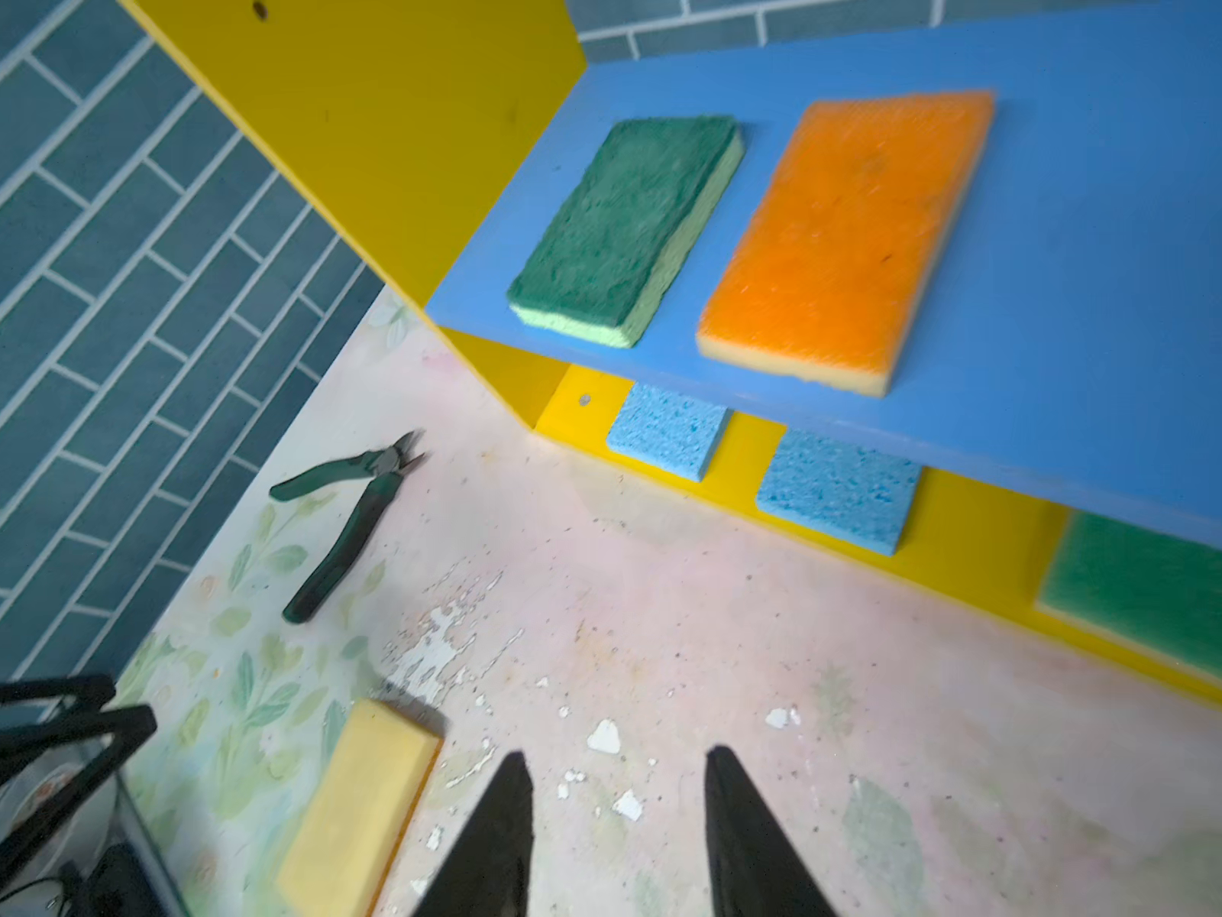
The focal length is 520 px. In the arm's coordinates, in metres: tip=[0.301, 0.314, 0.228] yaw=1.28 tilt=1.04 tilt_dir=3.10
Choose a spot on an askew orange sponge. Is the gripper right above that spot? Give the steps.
Askew orange sponge: pixel (809, 310)
Where the gripper would land: (767, 789)
Gap right in the picture: about 0.058 m
Gap up in the picture: about 0.135 m
Picture right, in the arm's axes = (cos(yaw), sin(yaw)) = (cos(1.28), sin(1.28)) = (0.287, 0.958)
Picture up, in the arm's axes = (-sin(yaw), cos(yaw)) = (-0.958, 0.287)
Move = gap right * picture right + gap up * picture up = 0.058 * (0.287, 0.958) + 0.135 * (-0.958, 0.287) = (-0.113, 0.094) m
Target = tip + move = (0.301, 0.314) + (-0.113, 0.094) = (0.188, 0.408) m
Length of the move = sqrt((-0.113)^2 + 0.094^2) = 0.147 m
Lined up (within 0.02 m)? 0.147 >= 0.02, so no
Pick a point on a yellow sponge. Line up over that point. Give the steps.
Yellow sponge: pixel (361, 807)
Where the gripper would land: (767, 789)
Gap right in the picture: about -0.253 m
Gap up in the picture: about -0.008 m
Picture right, in the arm's axes = (cos(yaw), sin(yaw)) = (cos(1.28), sin(1.28)) = (0.287, 0.958)
Picture up, in the arm's axes = (-sin(yaw), cos(yaw)) = (-0.958, 0.287)
Move = gap right * picture right + gap up * picture up = -0.253 * (0.287, 0.958) + (-0.008) * (-0.958, 0.287) = (-0.065, -0.245) m
Target = tip + move = (0.301, 0.314) + (-0.065, -0.245) = (0.236, 0.069) m
Length of the move = sqrt((-0.065)^2 + (-0.245)^2) = 0.253 m
Lined up already (within 0.02 m)? 0.253 >= 0.02, so no
